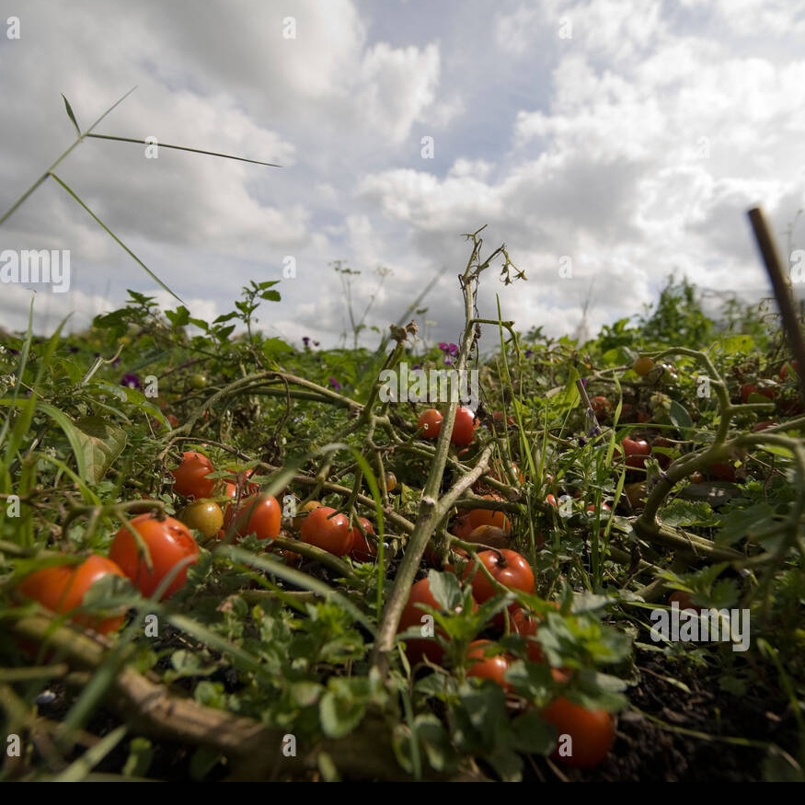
the ripe red tomato at x=73, y=590 size along longest axis: 1.9 inches
the ripe red tomato at x=73, y=590 depth from viewpoint: 11.3 inches
